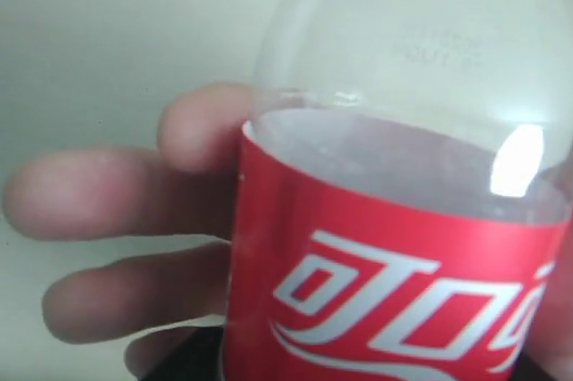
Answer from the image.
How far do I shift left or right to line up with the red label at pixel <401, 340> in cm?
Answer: Right: 0.9 cm.
